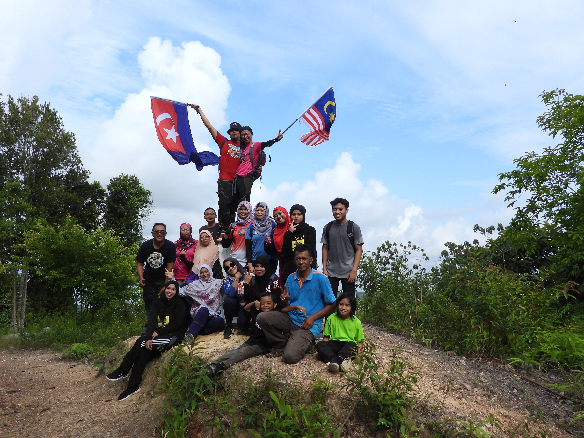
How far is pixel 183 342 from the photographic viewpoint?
545 centimetres

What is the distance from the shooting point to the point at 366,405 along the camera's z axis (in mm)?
3637

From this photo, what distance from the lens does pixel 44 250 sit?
13219 mm

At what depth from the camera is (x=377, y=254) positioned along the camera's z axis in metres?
8.00

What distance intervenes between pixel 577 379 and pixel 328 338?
2.96m

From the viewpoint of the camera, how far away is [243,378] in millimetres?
4305

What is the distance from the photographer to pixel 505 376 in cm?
475

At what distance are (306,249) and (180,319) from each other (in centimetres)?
223

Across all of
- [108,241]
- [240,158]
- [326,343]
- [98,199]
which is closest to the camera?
[326,343]

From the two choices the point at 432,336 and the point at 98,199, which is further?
the point at 98,199

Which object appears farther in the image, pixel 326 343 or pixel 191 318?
pixel 191 318

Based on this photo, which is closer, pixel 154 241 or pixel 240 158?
pixel 154 241

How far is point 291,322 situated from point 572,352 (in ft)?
12.0

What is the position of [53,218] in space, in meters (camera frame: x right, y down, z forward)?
(-11.47, -0.02, 18.78)

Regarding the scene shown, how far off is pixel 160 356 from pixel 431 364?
370cm

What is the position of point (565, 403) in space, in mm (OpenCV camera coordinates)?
(2954, 1992, 4219)

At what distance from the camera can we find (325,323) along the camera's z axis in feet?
15.5

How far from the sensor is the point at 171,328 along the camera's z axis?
5.57 m

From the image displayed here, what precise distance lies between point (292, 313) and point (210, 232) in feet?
8.45

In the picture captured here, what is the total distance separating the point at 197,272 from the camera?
628 centimetres

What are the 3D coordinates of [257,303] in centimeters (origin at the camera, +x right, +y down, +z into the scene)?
(-45, 109, 502)

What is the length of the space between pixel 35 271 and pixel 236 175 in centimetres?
1185

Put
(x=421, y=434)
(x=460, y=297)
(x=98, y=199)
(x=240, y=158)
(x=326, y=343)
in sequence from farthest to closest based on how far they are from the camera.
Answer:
(x=98, y=199) → (x=240, y=158) → (x=460, y=297) → (x=326, y=343) → (x=421, y=434)
